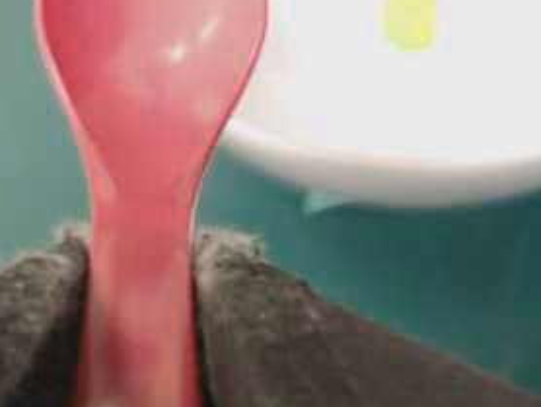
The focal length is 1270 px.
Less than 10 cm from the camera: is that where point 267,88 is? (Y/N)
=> N.
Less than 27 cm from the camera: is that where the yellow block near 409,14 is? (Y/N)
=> N.
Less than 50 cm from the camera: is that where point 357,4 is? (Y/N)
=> Y.
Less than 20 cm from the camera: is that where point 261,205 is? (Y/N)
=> N.
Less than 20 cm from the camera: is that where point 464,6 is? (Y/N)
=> N.
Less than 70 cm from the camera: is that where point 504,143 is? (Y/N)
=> Y.
